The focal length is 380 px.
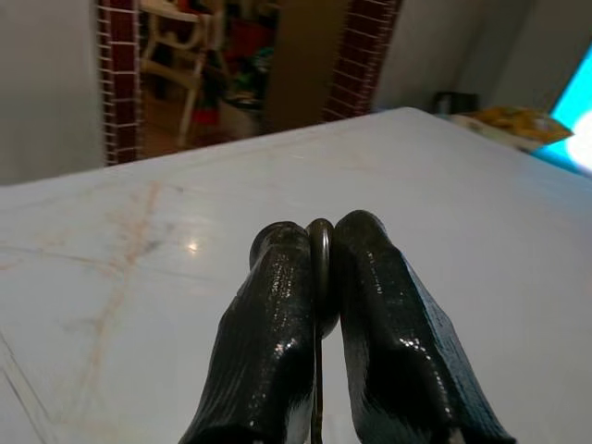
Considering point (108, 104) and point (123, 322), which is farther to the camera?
point (108, 104)

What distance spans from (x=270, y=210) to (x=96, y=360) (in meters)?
0.17

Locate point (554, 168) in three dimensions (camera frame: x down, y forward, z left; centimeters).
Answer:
(-9.6, 73.9, -50.9)

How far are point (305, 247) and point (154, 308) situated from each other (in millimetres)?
148

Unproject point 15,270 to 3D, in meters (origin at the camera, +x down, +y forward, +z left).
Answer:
(0.029, 0.203, 0.153)

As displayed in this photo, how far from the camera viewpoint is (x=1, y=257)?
20.9 cm

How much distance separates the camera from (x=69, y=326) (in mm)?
181

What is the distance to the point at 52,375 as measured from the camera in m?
0.16

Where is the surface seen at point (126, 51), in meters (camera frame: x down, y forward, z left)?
(-0.269, 0.604, 0.276)

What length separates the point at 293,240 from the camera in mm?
83

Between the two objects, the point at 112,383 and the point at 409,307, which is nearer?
the point at 409,307

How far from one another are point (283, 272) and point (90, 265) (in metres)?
0.19

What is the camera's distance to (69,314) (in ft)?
0.61

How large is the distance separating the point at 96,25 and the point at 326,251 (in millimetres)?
667

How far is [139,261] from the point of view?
22.8 cm

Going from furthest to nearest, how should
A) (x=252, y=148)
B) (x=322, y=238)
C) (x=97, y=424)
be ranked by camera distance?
(x=252, y=148)
(x=97, y=424)
(x=322, y=238)

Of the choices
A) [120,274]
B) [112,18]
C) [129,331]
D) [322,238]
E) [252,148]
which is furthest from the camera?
[112,18]

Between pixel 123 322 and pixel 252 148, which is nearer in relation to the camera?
pixel 123 322

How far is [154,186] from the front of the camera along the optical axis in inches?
12.02

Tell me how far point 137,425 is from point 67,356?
0.05 meters

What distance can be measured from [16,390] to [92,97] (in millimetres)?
613

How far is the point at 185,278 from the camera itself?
0.735 feet

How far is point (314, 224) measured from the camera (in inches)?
3.88
